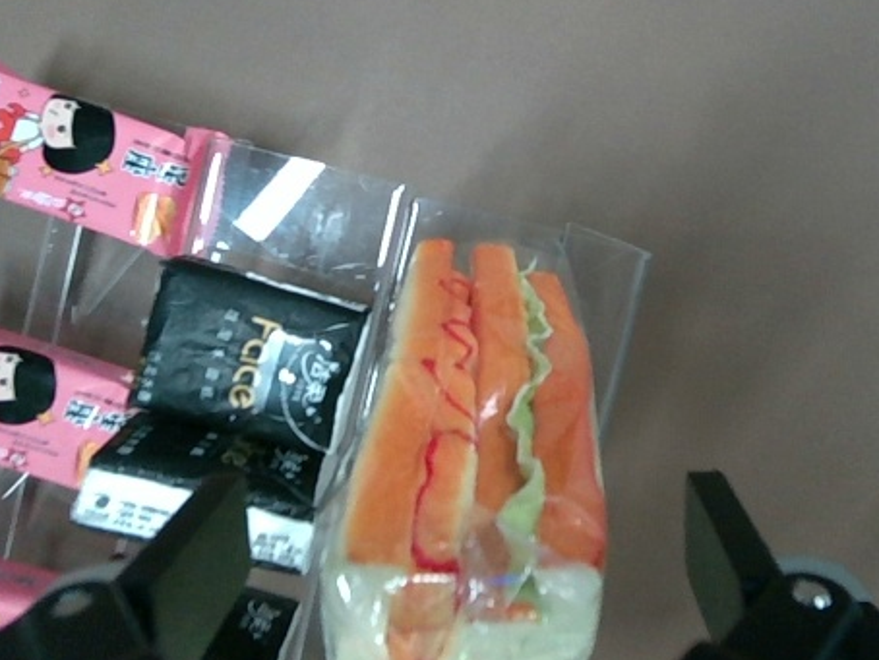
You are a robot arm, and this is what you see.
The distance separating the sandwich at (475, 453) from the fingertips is 1.2 centimetres.
